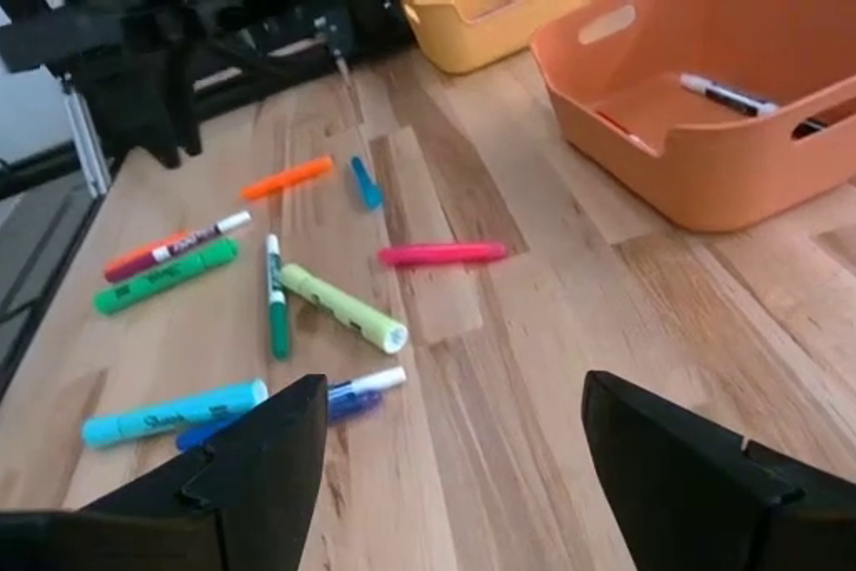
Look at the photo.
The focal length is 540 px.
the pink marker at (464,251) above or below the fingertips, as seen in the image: above
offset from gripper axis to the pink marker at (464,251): 2.4 cm right and 3.9 cm down
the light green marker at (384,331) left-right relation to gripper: left
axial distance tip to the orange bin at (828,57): 26.0 cm
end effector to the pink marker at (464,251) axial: 24.8 cm
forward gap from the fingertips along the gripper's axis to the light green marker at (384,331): 19.2 cm
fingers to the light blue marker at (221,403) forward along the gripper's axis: 17.7 cm
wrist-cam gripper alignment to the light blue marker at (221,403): 12.1 cm left and 11.0 cm down
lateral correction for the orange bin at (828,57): 24.1 cm right
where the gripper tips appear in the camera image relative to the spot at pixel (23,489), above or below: above
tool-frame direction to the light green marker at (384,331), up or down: down
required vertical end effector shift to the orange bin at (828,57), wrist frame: 7.9 cm up
